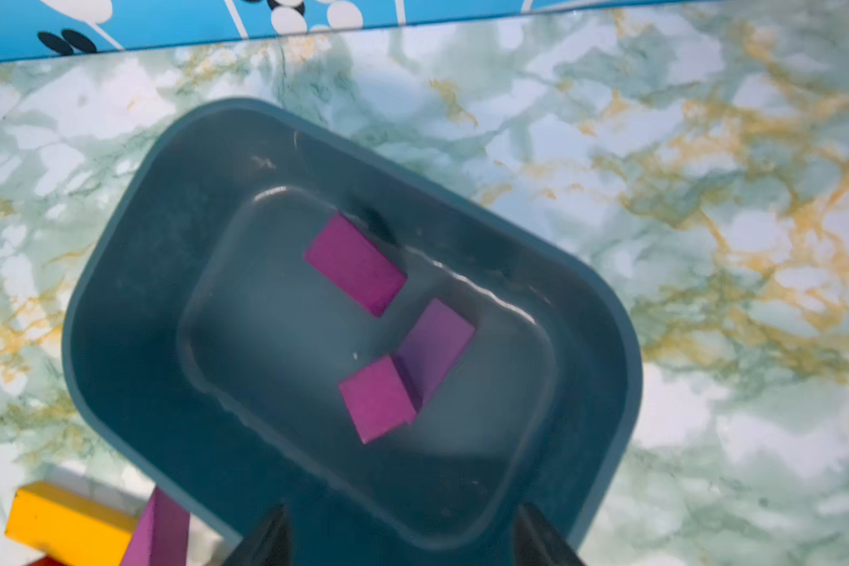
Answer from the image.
> If the gripper has to get away from the purple brick at (340, 253), which way should it move vertically in the image, down or up?
down
> Sideways direction to move the gripper toward the purple brick at (340, 253)?
left
> Looking at this image, would you say the purple cube at (438, 339) sits more than 30cm from the gripper's fingertips in a direct line?
no
